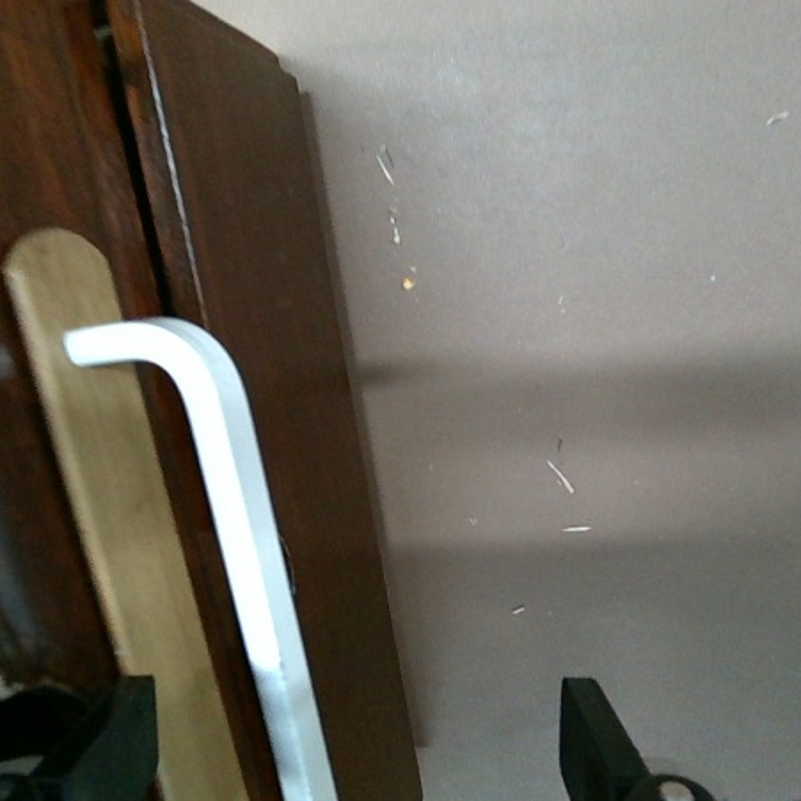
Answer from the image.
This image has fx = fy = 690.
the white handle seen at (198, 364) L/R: left
